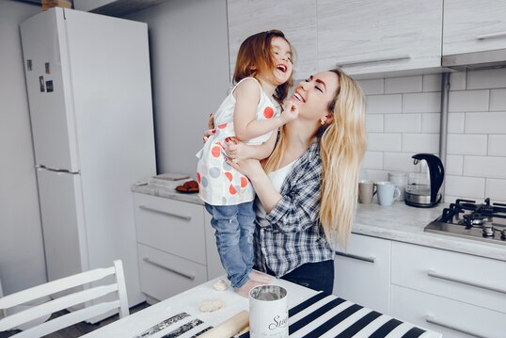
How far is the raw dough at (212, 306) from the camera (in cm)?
96.4
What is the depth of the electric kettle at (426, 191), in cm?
185.7
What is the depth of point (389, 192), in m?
1.898
